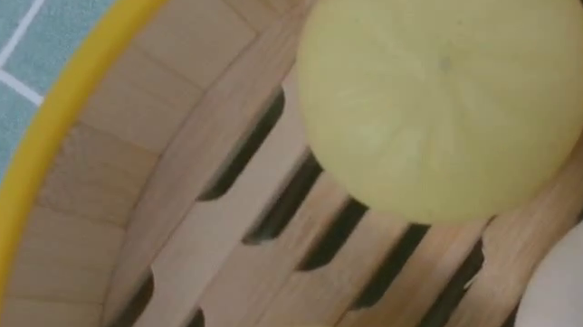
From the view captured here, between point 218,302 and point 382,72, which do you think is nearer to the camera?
point 382,72

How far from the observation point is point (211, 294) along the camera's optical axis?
0.624 feet

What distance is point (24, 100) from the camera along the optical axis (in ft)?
0.908

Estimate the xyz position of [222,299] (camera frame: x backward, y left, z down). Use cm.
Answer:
(-18.9, 1.6, 3.1)

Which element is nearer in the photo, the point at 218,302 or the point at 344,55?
the point at 344,55

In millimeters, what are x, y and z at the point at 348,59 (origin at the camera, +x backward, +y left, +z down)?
(-161, -11, -20)

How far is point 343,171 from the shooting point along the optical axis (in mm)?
166

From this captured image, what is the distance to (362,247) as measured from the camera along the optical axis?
7.13 inches

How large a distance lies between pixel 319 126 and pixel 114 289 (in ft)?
0.215

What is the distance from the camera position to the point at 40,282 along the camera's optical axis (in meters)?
0.175

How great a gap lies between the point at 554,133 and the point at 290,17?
7.1 centimetres

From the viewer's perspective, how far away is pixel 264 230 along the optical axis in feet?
0.633

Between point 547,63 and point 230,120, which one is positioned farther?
point 230,120

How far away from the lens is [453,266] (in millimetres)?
175

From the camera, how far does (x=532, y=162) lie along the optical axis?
15.4 centimetres

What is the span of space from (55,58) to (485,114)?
16.9 centimetres

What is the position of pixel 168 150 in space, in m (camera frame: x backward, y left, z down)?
(-0.199, 0.029, -0.003)

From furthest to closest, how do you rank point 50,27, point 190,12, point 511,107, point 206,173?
point 50,27
point 206,173
point 190,12
point 511,107

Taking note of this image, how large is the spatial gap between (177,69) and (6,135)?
11.3cm

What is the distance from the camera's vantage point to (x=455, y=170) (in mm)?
154

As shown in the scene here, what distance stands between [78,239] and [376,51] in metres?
0.077

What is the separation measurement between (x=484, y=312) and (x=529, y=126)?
0.146 feet

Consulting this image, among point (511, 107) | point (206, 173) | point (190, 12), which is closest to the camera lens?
point (511, 107)
